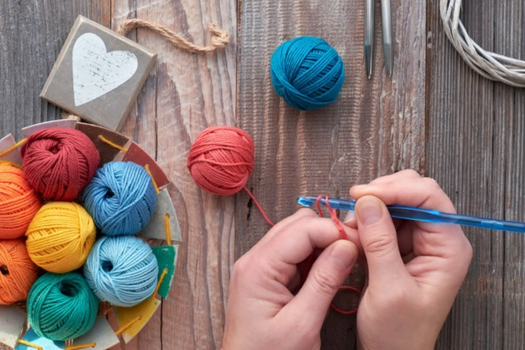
Q1. What's the as-the-crow-flies distance from the turquoise green yarn ball at 61,306 to pixel 273,287 in cm? Digits only.
A1. 15.9

Q2. How far does the camera sit from the hanging string in cm? Digits only.
A2. 67.3

Q3. Find the distance between the red yarn ball in basket at 59,162 and the camera. (in cm) Digits only.
A3. 60.6

Q4. Estimate the distance from the camera to the teal yarn ball at 120,198. (in cm) Digits only.
A4. 61.3

Q5. How far does pixel 363,9 lie from the point of view of this shot in cm? Digits only.
A5. 67.5

